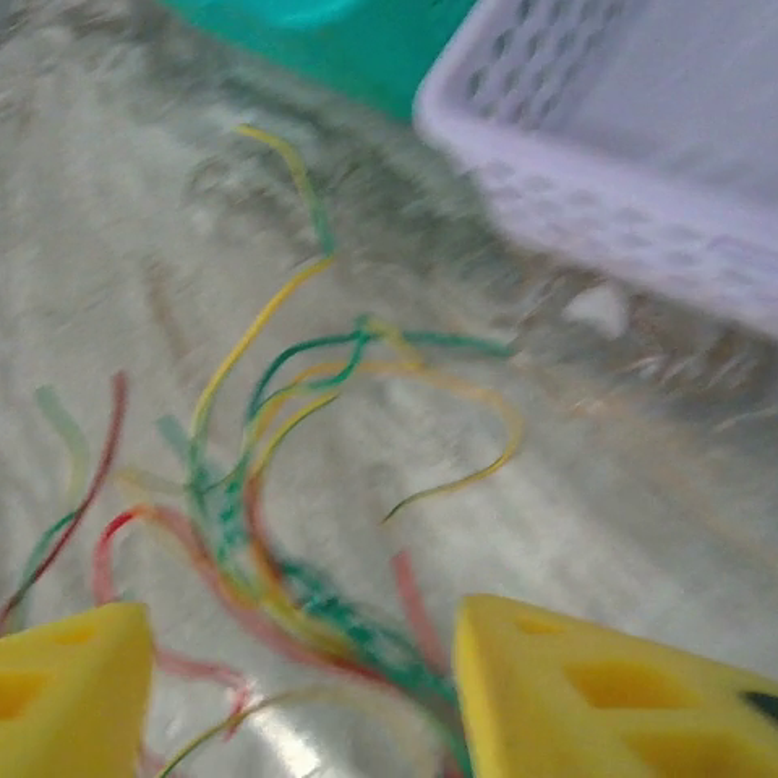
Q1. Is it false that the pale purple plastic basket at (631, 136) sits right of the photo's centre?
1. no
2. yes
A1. 1

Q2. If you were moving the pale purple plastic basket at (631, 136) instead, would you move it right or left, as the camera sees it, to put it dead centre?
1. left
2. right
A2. 1

